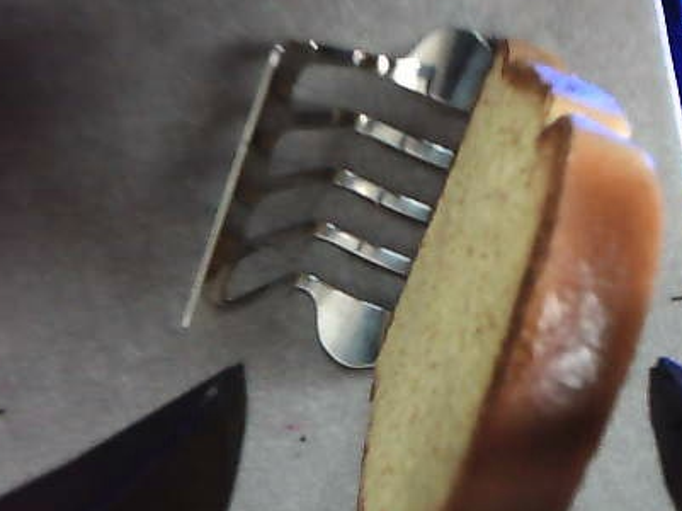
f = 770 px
From the camera's view, does the gripper sit left or right of the rack seen at column 364, row 247?

right

If the rack seen at column 364, row 247 were slid to the bread seen at column 487, row 351, which way would it move in the image, down or up?

down

Does the bread seen at column 487, row 351 need to be pushed right or left to be horizontally centred in the photo?

left

Does sliding the rack seen at column 364, row 247 across to the bread seen at column 487, row 351 bring it closer to the camera or take it farther from the camera?

closer

